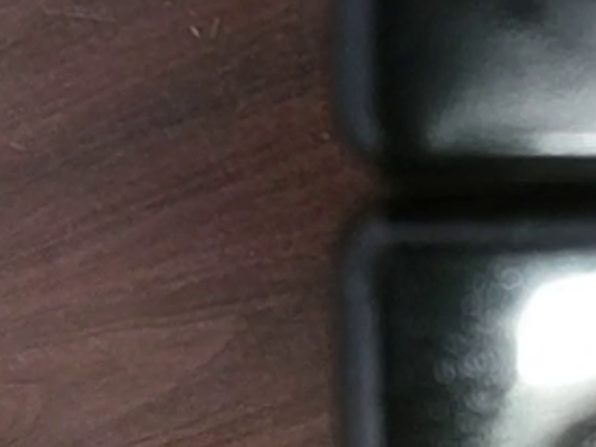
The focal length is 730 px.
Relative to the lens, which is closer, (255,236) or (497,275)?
(497,275)

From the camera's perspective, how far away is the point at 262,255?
20.4 centimetres

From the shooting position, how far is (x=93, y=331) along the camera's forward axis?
21.8cm

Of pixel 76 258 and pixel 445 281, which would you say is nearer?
pixel 445 281

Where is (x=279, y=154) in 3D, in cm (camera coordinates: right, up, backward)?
(-0.5, 1.9, -20.0)

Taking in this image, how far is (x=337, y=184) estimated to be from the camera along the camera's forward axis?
7.77 inches

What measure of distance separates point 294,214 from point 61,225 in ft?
0.241

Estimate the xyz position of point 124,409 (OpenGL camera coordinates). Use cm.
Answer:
(-5.5, -5.8, -21.9)

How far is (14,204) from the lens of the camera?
0.219m

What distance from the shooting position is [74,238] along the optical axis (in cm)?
21.6

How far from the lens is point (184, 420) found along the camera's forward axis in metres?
0.215

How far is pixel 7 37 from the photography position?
21.3cm

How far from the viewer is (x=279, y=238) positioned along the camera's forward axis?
20.3 cm

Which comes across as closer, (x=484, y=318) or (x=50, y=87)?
(x=484, y=318)

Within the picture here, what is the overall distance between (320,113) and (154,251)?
0.063 meters

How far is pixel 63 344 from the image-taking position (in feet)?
0.724

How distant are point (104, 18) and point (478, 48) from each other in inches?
7.52

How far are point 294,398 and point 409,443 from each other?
0.568ft

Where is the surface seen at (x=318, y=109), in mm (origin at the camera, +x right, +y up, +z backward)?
(5, 31, -196)

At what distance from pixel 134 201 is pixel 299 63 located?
0.205ft
